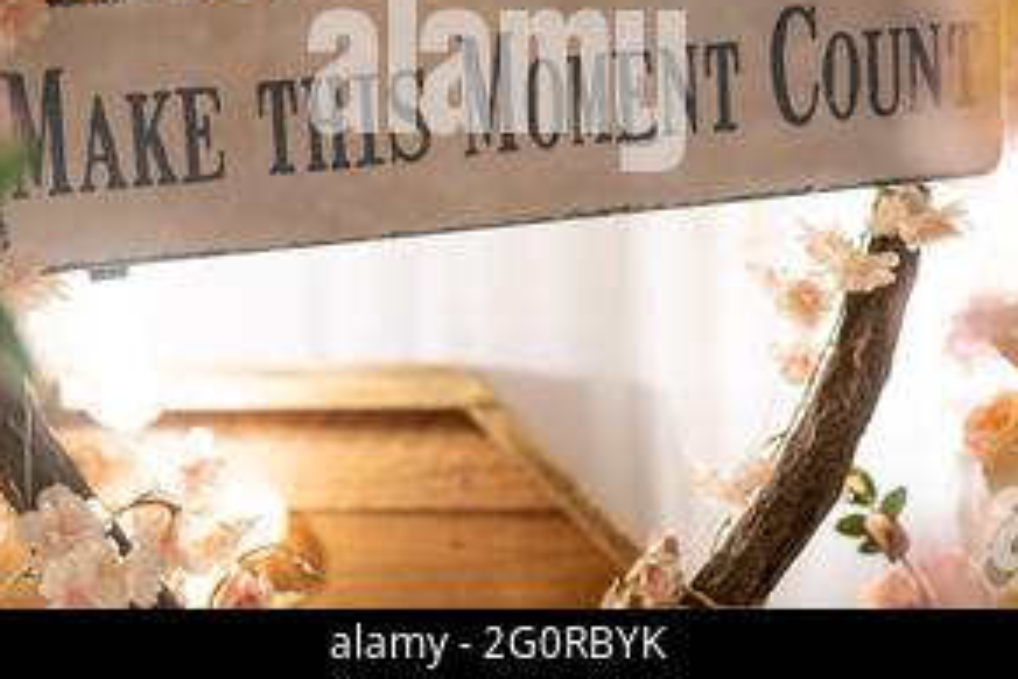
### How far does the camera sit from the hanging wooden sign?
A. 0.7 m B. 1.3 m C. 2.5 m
B

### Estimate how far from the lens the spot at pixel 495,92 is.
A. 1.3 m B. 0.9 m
A

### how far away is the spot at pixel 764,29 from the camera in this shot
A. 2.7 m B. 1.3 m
B

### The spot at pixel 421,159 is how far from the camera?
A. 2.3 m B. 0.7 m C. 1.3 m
C

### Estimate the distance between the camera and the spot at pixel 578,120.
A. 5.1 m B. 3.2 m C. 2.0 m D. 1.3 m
D

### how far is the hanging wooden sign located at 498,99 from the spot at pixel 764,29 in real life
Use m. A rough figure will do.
0.1 m.

